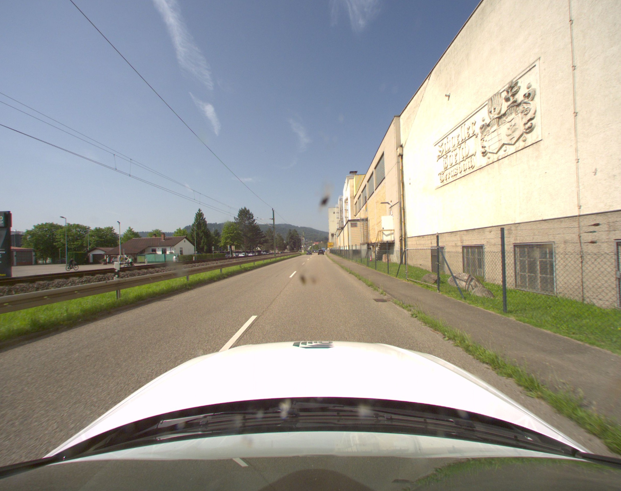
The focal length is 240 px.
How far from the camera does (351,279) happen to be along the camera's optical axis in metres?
12.7

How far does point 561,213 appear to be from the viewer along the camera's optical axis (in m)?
7.20

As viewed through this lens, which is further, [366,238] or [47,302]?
[366,238]

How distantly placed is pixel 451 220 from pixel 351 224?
2014 centimetres

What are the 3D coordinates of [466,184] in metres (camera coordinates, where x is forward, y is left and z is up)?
(11.26, -7.14, 2.77)

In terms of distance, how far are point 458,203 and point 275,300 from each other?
9984 millimetres

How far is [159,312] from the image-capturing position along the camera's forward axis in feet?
20.7

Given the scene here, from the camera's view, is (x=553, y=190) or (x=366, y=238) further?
(x=366, y=238)

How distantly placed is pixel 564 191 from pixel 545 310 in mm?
4062

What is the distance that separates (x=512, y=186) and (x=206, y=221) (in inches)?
2743

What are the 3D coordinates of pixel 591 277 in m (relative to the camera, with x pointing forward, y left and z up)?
(6.41, -7.37, -0.83)

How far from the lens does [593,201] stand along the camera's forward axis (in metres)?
6.40

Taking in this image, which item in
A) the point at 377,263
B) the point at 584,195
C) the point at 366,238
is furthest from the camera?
the point at 366,238

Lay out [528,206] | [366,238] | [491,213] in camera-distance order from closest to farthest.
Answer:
[528,206], [491,213], [366,238]

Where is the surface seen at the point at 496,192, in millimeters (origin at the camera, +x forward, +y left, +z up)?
(9561, -7241, 2028)

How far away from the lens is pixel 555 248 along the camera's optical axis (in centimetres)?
729

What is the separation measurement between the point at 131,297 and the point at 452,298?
9.53 m

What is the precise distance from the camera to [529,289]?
23.5ft

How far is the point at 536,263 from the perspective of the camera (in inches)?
315

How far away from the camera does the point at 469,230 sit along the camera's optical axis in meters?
11.0

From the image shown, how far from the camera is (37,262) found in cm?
6453

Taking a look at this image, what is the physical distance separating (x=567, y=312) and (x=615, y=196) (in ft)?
10.9

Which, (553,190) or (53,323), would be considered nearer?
(53,323)
